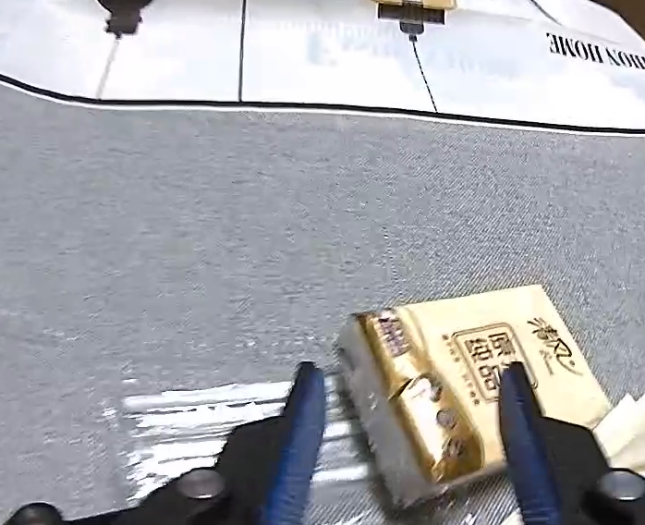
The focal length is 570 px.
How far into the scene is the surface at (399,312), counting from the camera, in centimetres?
15.7
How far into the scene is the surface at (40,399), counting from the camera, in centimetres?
15.4
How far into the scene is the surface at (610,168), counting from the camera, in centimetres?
26.2
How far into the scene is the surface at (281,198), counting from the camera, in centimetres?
22.1
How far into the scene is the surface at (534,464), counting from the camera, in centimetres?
8.4
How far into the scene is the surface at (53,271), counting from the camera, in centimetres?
18.1
